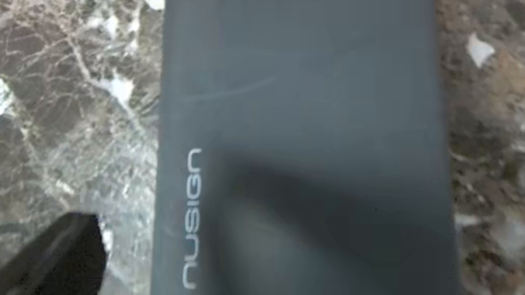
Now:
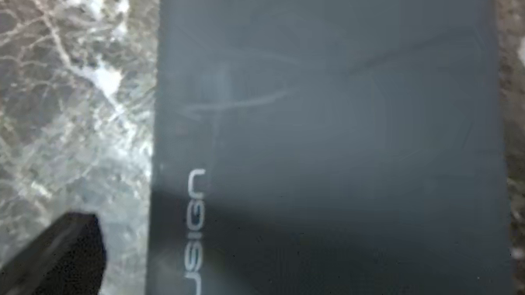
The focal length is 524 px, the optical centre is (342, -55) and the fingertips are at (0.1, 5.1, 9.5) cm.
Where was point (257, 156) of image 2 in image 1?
[242, 134]
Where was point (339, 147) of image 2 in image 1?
[309, 124]
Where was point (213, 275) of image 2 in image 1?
[207, 237]
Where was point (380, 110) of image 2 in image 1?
[341, 92]
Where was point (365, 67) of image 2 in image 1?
[329, 59]
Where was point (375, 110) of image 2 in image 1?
[337, 92]
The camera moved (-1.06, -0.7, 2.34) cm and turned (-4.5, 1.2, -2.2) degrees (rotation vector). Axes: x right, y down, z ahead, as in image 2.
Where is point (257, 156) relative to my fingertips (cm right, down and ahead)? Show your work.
In image 1: (242, 134)
Lens distortion: small
With the camera's turn undone = (242, 134) rotated by (4.5, -1.2, 2.2) degrees = (227, 85)
Disparity in y = 85 - 156 = -71 px
Pixels from centre = 85 - (-55) = 140 px
Depth = (focal length · move down - pixels from centre · move ahead) / disparity = (524 · (-0.7) - 140 · 2.34) / (-71) = (-366.8 - 327.6) / (-71) = -694.4 / (-71) = 9.8 cm
Right of the camera ≈ -1.6 cm
Down from the camera ≈ 3.7 cm
Offset = (right, down, depth) - fingertips = (-1.6, 3.7, 9.8) - (0.1, 5.1, 9.5) = (-1.7, -1.4, 0.3) cm
Is that point where the fingertips would close? maybe
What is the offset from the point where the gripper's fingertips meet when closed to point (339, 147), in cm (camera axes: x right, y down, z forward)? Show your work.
In image 1: (309, 124)
Lens distortion: small
With the camera's turn undone = (309, 124) rotated by (4.5, -1.2, 2.2) degrees = (293, 78)
Disparity in y = 78 - 147 = -69 px
Pixels from centre = 78 - (-55) = 133 px
Depth = (focal length · move down - pixels from centre · move ahead) / disparity = (524 · (-0.7) - 133 · 2.34) / (-69) = (-366.8 - 311.22) / (-69) = -678.02 / (-69) = 9.8 cm
Right of the camera ≈ -0.1 cm
Down from the camera ≈ 3.5 cm
Offset = (right, down, depth) - fingertips = (-0.1, 3.5, 9.8) - (0.1, 5.1, 9.5) = (-0.2, -1.6, 0.3) cm
Is that point where the fingertips would close? maybe
